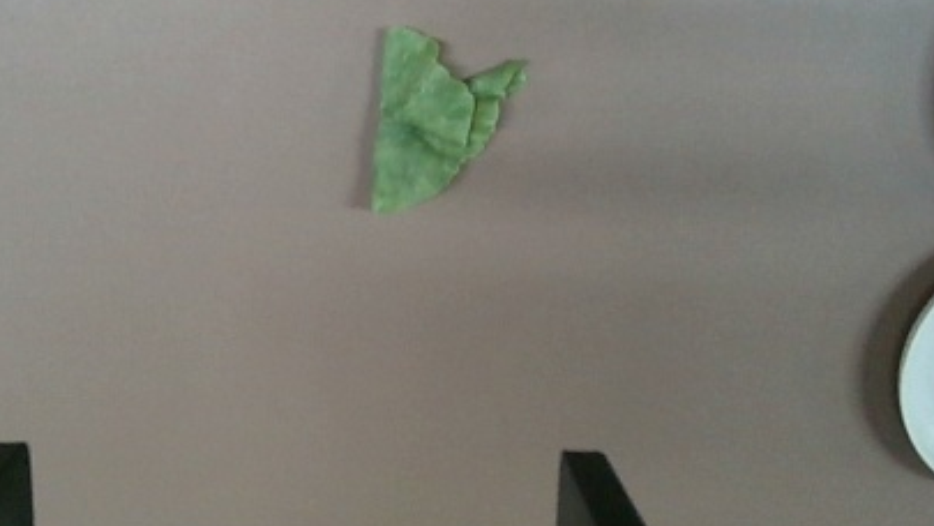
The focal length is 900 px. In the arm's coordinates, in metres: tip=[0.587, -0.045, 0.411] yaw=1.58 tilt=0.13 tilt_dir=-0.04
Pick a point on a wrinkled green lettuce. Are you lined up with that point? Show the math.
Wrinkled green lettuce: pixel (432, 121)
Where the gripper would land: (340, 111)
Error right in the picture ~ 0.058 m
Error up in the picture ~ -0.007 m
Picture right, in the arm's axes = (cos(yaw), sin(yaw)) = (cos(1.58), sin(1.58)) = (-0.009, 1.000)
Picture up, in the arm's axes = (-sin(yaw), cos(yaw)) = (-1.000, -0.009)
Move = error right * picture right + error up * picture up = 0.058 * (-0.009, 1.000) + (-0.007) * (-1.000, -0.009) = (0.006, 0.058) m
New position = tip + move = (0.587, -0.045) + (0.006, 0.058) = (0.593, 0.013) m
Distance to move = sqrt(0.006**2 + 0.058**2) = 0.058 m
Lined up (within 0.02 m)? 0.058 >= 0.02, so no
